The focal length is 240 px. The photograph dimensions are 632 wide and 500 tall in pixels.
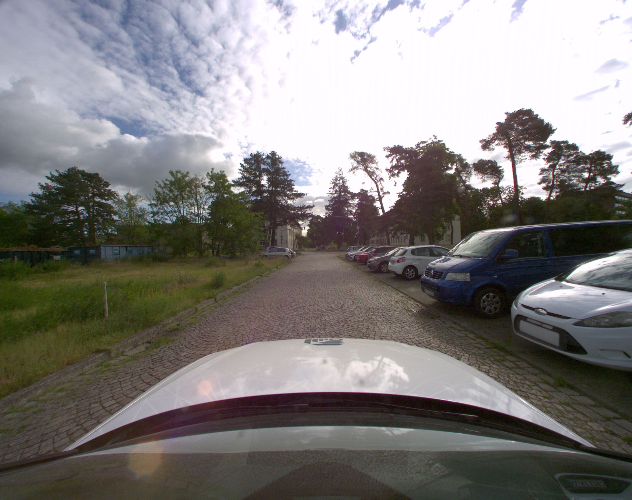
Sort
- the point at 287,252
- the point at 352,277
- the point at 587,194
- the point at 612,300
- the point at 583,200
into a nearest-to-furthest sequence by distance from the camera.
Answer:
the point at 612,300
the point at 352,277
the point at 287,252
the point at 587,194
the point at 583,200

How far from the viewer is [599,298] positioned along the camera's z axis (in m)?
2.96

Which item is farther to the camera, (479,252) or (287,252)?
(287,252)

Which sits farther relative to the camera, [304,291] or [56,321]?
[304,291]

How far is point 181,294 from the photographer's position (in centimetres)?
680

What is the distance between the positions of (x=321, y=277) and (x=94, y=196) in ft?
208

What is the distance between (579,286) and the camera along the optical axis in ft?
10.9

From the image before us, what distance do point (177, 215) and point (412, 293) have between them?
25.6 meters

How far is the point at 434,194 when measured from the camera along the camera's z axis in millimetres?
27397

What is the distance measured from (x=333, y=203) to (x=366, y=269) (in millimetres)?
55884

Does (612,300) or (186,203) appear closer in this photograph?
(612,300)

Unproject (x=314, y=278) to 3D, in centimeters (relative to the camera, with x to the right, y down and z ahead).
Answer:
(-26, 139, 1120)

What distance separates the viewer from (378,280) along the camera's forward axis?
10764 mm

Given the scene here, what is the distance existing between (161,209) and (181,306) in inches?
925

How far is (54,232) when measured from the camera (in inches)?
1661

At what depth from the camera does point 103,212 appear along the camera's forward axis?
163ft

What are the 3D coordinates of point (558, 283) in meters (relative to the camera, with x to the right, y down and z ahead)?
(3.69, 0.53, 3.66)

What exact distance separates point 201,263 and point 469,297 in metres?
22.0

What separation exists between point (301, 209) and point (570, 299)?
4787cm

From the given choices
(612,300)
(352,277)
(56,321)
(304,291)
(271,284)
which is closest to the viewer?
(612,300)

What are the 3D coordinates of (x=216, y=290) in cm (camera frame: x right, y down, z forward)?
(-356, 141, 809)

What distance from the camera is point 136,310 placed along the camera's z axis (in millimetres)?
4838

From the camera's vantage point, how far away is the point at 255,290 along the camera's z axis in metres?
8.74
